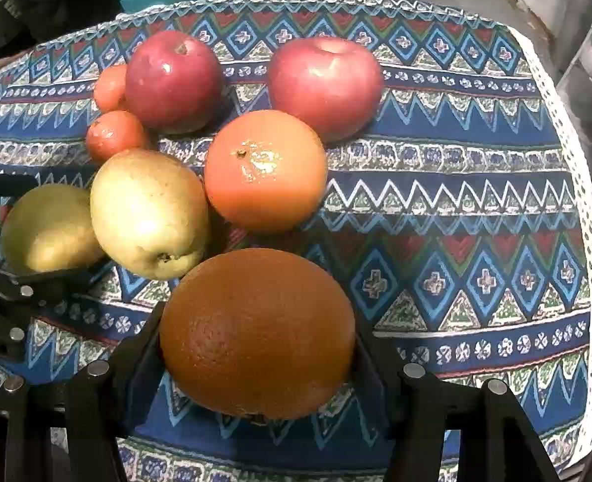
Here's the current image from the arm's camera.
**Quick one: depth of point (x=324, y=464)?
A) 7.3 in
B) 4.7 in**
B

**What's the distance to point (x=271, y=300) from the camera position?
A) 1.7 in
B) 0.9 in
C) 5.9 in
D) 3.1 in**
D

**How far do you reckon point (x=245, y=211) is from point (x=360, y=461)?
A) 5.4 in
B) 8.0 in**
A

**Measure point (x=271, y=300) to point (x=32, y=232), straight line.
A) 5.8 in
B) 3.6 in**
A

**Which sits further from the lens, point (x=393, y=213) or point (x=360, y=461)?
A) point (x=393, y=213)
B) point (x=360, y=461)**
A

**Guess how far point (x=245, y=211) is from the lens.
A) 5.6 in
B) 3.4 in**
A

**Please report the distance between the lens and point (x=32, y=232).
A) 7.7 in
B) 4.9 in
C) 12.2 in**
B

